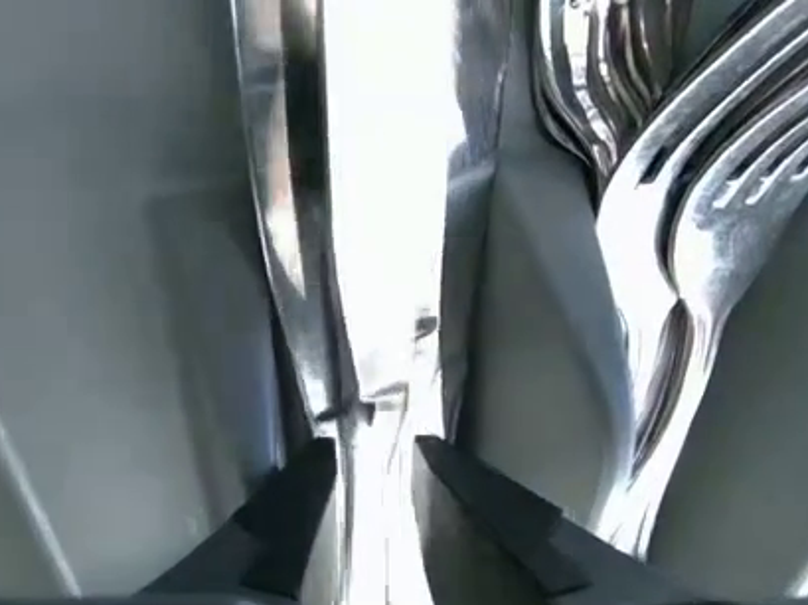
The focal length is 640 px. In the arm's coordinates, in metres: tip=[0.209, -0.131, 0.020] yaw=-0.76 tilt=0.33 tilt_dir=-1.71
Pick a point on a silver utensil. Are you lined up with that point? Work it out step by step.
Silver utensil: at (751, 184)
Spot straight below the gripper: (362, 412)
Offset right in the picture ≈ 0.058 m
Offset up in the picture ≈ 0.043 m
Picture right, in the arm's axes = (cos(yaw), sin(yaw)) = (cos(-0.76), sin(-0.76)) = (0.725, -0.689)
Picture up, in the arm's axes = (-sin(yaw), cos(yaw)) = (0.689, 0.725)
Move = offset right * picture right + offset up * picture up = 0.058 * (0.725, -0.689) + 0.043 * (0.689, 0.725) = (0.072, -0.009) m
Target = tip + move = (0.209, -0.131) + (0.072, -0.009) = (0.281, -0.140) m
Length of the move = sqrt(0.072^2 + (-0.009)^2) = 0.073 m
Lined up (within 0.02 m)? 0.073 >= 0.02, so no
